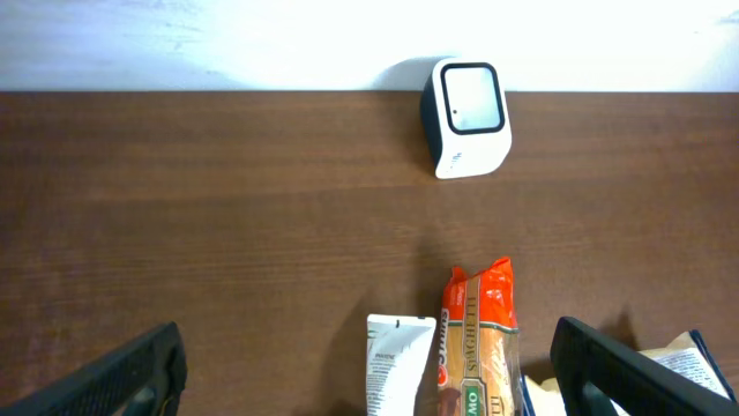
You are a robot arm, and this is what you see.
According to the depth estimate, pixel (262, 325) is 37.9 cm from the camera.
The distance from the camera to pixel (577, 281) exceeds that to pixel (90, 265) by 8.4 cm.
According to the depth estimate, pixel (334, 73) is 49.3 cm from the camera.
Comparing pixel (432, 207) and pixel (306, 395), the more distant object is pixel (432, 207).
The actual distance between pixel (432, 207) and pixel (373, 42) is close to 21.4 cm.
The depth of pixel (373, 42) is 45.4 cm.
